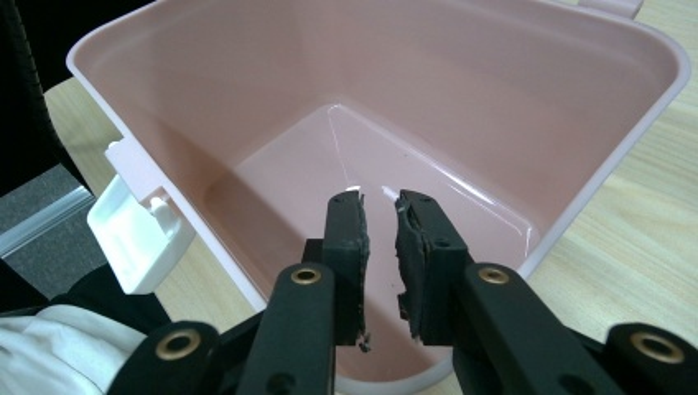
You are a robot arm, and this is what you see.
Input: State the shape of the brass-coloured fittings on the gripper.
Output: Round, like rings
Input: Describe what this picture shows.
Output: A black two-fingered gripper is positioned over an empty, open pink plastic container with a white latch, which sits on a light wooden table.
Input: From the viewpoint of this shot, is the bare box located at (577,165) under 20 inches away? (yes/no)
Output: yes
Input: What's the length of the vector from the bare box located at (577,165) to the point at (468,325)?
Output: It comes to 5.6 inches.
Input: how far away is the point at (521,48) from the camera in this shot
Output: Close to 6.3 inches.
